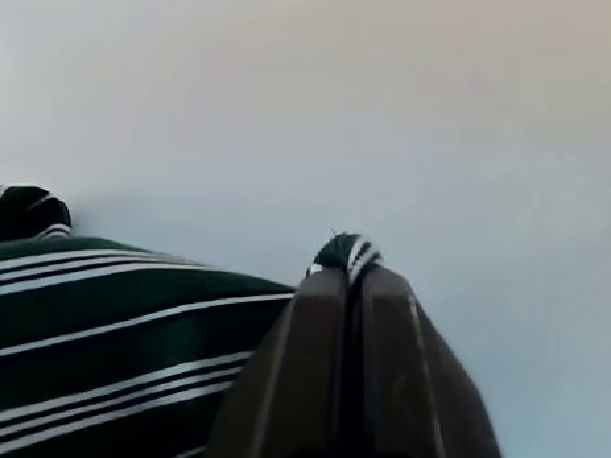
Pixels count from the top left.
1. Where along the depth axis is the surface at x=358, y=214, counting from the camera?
156 mm.
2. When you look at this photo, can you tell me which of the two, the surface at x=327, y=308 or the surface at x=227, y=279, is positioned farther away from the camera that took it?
The surface at x=227, y=279.
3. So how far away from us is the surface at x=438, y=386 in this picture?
58 mm.
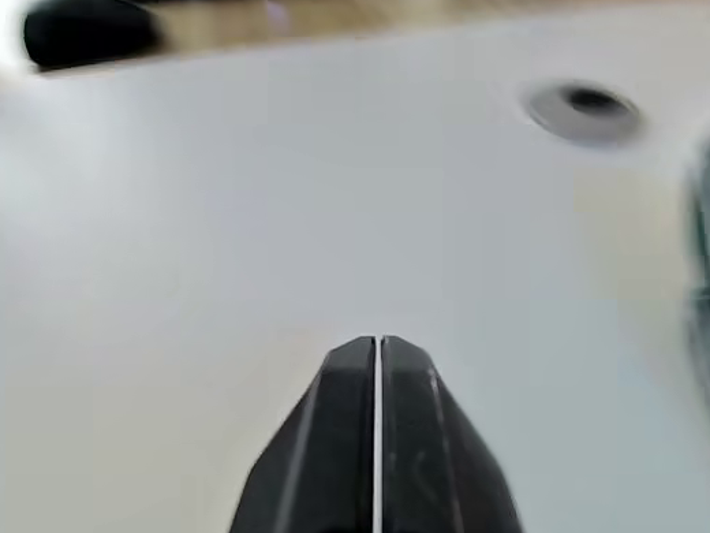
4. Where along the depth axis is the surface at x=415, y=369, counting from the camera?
73 mm.
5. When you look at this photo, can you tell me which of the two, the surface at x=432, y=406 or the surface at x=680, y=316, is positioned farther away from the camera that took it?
The surface at x=680, y=316.
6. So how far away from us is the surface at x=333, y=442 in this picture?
61 mm.
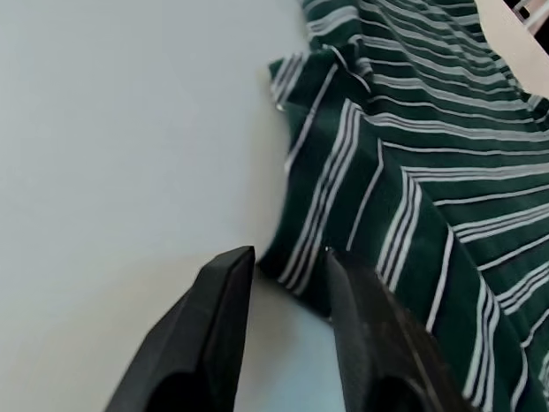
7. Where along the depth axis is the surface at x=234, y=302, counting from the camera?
72 mm.
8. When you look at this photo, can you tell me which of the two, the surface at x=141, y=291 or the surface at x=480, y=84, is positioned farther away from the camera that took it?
The surface at x=480, y=84.
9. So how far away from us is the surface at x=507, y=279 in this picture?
149 mm.
